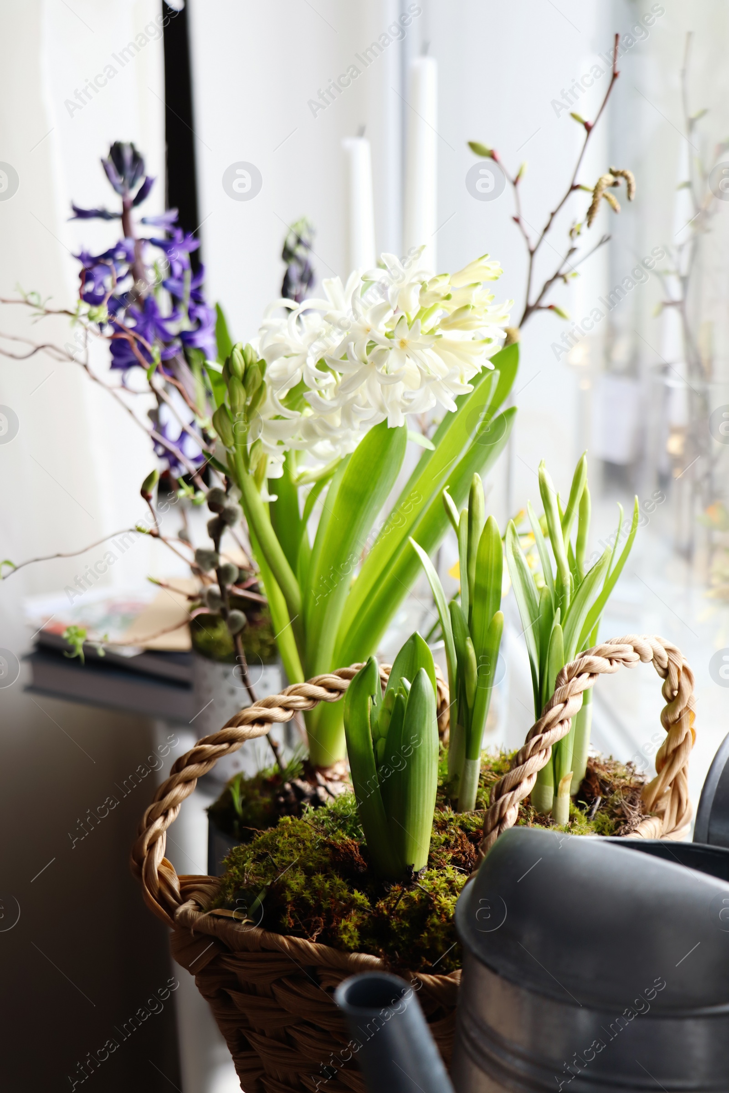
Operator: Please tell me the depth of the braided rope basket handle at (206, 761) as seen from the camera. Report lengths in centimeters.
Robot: 47.4
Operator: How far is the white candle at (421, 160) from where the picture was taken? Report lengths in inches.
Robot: 28.1
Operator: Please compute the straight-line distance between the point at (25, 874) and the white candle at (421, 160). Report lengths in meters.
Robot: 0.663
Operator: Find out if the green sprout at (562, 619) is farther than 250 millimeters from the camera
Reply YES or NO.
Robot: YES
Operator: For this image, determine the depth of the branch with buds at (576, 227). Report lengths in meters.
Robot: 0.600
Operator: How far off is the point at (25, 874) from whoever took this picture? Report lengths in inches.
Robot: 36.6
